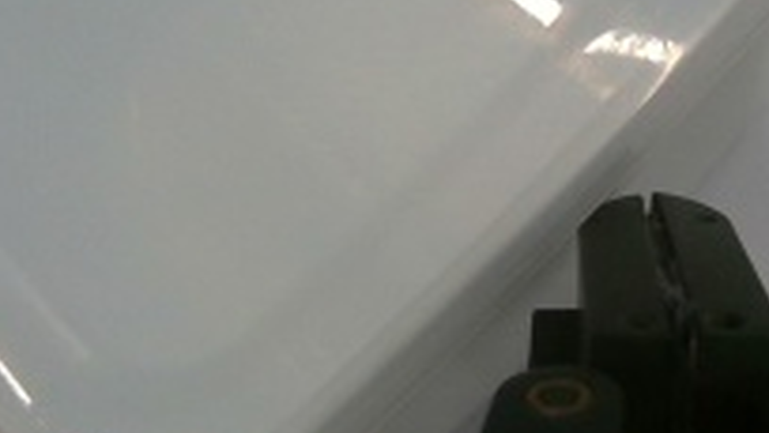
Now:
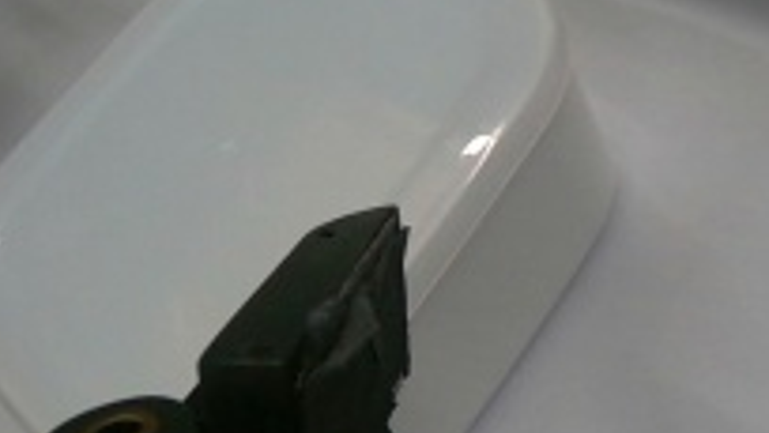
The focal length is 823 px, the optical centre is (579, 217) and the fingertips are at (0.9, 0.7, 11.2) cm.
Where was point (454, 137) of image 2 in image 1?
[617, 14]
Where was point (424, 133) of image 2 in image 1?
out of view
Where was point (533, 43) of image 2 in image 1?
out of view
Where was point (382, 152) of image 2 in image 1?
out of view
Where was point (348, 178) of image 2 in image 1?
[424, 20]
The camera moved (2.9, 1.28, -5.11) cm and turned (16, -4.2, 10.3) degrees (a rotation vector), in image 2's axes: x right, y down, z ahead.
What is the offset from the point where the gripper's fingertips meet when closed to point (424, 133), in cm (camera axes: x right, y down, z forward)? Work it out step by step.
In image 1: out of view, so can't triangulate
Estimated depth ≈ 15.0 cm
Right of the camera = (x - centre x) · depth / focal length = (424 - 579) · 15.0 / 823 = -2.8 cm
Down from the camera = (y - centre y) · depth / focal length = (133 - 217) · 15.0 / 823 = -1.5 cm
From the fingertips = (right, down, depth) - fingertips = (-2.8, -1.5, 15.0) - (0.9, 0.7, 11.2) = (-3.7, -2.2, 3.8) cm
Would the fingertips close on that exact spot? no
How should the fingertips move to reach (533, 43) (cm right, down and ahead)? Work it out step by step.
In image 1: out of view, so can't triangulate
Estimated depth ≈ 15.1 cm
Right of the camera = (x - centre x) · depth / focal length = (533 - 579) · 15.1 / 823 = -0.8 cm
Down from the camera = (y - centre y) · depth / focal length = (43 - 217) · 15.1 / 823 = -3.2 cm
From the fingertips = (right, down, depth) - fingertips = (-0.8, -3.2, 15.1) - (0.9, 0.7, 11.2) = (-1.7, -3.9, 3.9) cm
Would the fingertips close on that exact spot? no
